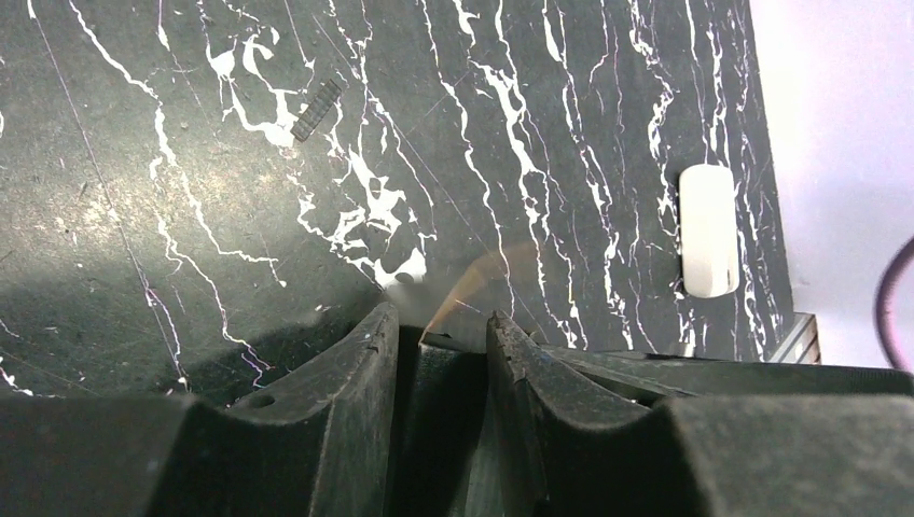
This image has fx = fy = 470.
What's the approach distance from the fingertips to the small scrap at (328, 92)? Reply in plain English. 9.6 cm or so.
How far do I need to slide sideways to line up with the small scrap at (328, 92)? Reply in plain English. Looks like 4.8 cm to the left.
